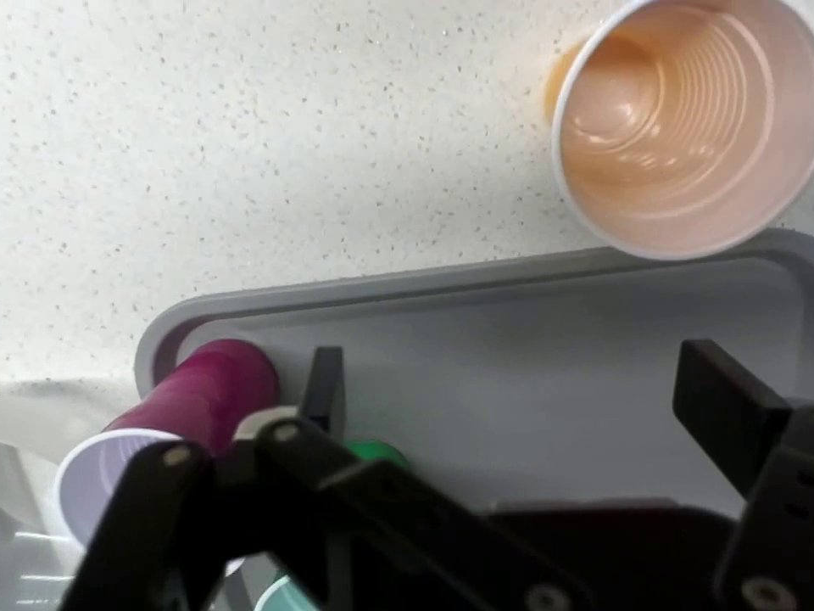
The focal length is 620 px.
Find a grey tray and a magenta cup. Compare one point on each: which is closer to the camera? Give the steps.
Grey tray: at (510, 355), depth ~ 37.4 cm
Magenta cup: at (220, 387), depth ~ 32.4 cm
Comparison: 32.4 < 37.4
Closer to the camera: magenta cup
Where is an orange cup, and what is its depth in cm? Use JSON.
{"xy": [691, 94], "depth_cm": 28.4}
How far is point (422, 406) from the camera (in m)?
0.391
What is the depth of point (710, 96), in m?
0.268
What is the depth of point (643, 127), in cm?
31.8
